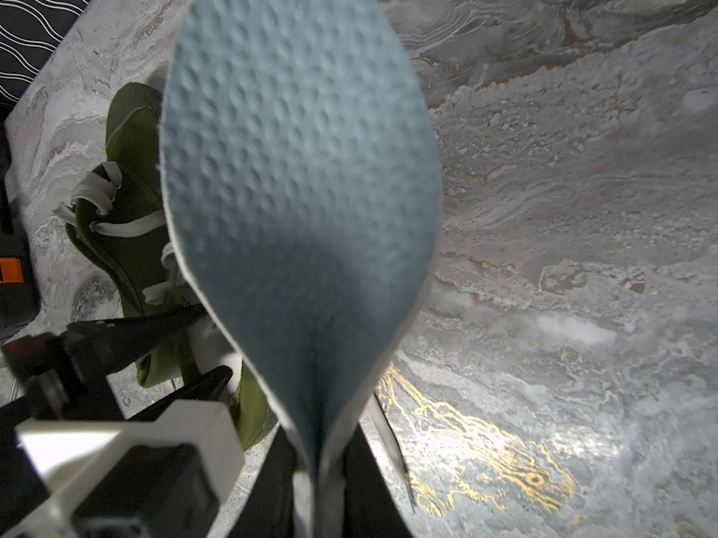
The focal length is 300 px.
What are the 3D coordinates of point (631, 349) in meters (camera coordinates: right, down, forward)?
(0.136, 0.038, 0.172)

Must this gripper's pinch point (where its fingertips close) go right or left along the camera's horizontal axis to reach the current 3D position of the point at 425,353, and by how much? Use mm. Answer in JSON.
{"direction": "right", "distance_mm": 53}

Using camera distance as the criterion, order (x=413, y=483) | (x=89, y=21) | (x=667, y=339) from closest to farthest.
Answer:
1. (x=667, y=339)
2. (x=413, y=483)
3. (x=89, y=21)

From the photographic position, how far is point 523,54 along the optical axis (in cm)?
18.2

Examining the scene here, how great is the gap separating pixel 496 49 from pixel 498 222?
0.310ft

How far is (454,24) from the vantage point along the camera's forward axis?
7.61 inches

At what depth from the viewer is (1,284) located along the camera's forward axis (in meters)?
0.377

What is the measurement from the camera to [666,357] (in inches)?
6.63

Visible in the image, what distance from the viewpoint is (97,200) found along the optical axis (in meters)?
0.197

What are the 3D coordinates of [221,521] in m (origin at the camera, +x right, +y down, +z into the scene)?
(-0.128, 0.219, 0.270)

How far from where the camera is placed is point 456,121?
0.640 feet

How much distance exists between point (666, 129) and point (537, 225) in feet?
0.215

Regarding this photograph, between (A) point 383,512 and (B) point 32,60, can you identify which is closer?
(A) point 383,512

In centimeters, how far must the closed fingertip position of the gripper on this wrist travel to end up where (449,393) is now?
12.9

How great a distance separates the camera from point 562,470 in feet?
0.604

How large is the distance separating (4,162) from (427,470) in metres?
0.720

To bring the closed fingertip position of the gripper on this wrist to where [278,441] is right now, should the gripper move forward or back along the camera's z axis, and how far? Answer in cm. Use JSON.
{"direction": "back", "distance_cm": 1.9}

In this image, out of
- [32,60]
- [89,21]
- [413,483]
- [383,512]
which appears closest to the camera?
[383,512]

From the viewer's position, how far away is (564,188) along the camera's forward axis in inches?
7.04

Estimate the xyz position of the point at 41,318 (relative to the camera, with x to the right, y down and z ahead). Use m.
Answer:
(-0.482, 0.071, 0.402)

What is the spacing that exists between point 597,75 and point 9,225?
28.65 inches

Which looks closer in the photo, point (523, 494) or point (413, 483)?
point (523, 494)

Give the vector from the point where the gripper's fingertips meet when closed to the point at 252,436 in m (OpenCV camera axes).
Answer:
(-0.066, 0.064, 0.118)

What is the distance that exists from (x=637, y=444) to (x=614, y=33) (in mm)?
195

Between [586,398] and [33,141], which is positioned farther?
[33,141]

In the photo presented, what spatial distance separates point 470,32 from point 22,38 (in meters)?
0.576

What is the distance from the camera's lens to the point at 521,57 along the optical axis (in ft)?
0.600
